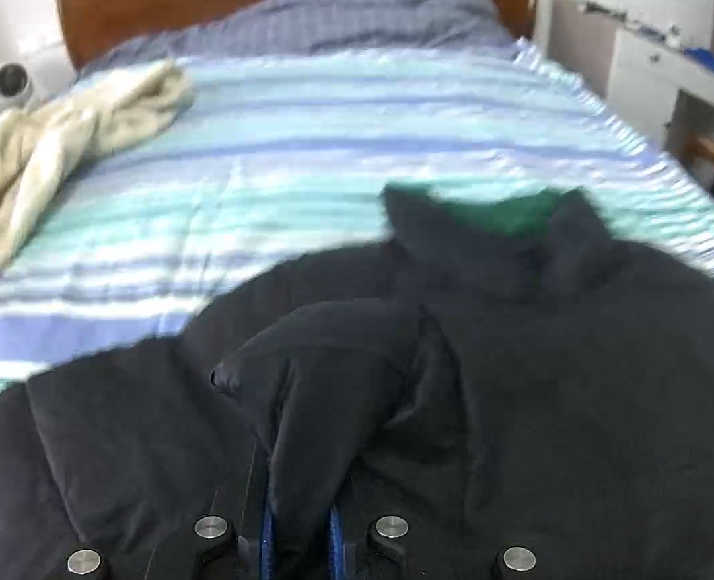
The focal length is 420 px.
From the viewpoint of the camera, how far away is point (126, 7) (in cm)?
107.8

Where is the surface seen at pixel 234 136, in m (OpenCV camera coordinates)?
(-0.164, -0.220, 0.538)

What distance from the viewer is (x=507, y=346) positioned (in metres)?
0.240

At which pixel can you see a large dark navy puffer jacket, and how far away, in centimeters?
(601,380), 22.2 centimeters

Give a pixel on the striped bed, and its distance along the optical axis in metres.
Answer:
[231, 178], 0.436 metres

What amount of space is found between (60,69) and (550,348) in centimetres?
192.7

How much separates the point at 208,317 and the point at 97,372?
8.3 centimetres

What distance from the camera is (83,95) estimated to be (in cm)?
56.2

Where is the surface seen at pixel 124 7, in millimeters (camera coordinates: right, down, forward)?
(-772, -1071, 1079)

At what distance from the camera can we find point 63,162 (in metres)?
0.417

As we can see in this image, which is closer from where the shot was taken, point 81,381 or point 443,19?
point 81,381

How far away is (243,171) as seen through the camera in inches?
17.73

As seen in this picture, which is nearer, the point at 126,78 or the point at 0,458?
the point at 0,458

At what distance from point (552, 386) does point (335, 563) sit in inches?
7.67

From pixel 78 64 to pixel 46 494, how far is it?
5.517 ft

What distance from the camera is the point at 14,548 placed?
0.380 feet

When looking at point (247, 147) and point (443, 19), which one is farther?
point (443, 19)

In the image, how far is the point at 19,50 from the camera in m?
1.111

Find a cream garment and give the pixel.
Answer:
(29,163)

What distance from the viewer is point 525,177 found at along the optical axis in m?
0.469
